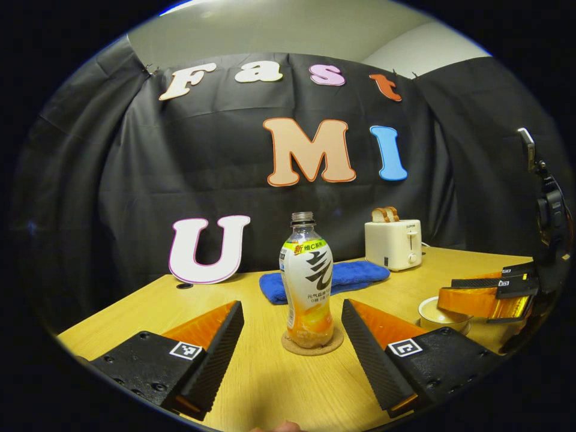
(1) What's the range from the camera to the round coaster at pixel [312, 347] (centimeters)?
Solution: It's roughly 17.4 cm from the lens.
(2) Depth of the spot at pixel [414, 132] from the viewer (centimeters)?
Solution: 73.7 cm from the camera.
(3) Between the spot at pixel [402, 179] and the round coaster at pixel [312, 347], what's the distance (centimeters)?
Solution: I get 78.9 cm.
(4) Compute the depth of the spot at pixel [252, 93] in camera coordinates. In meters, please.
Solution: It's 0.649 m away.
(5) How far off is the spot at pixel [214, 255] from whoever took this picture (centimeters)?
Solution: I'd estimate 60.3 cm.
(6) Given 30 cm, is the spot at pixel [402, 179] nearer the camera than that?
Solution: nope
